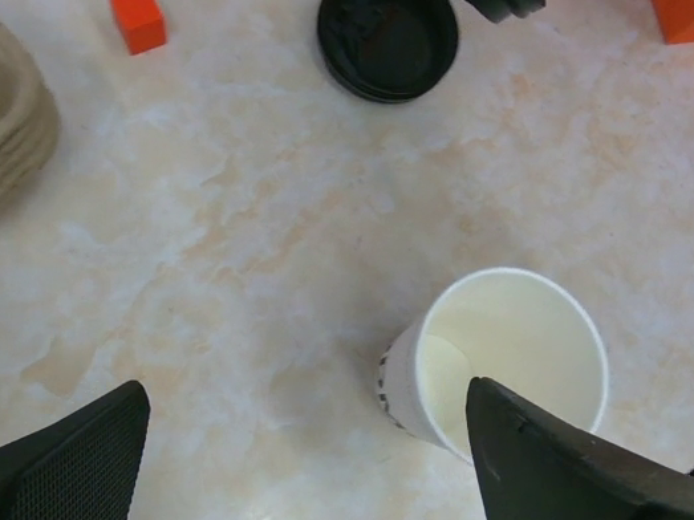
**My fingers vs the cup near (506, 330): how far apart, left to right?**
10.2 cm right, more or less.

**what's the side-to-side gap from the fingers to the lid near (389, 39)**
Roughly 5.3 cm right for the lid near (389, 39).

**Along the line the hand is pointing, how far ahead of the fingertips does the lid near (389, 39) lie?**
It's 29.4 cm.

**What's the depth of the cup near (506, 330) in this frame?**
Close to 29.5 cm.

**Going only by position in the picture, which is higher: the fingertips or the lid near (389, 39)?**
In the picture, the lid near (389, 39) appears higher than the fingertips.

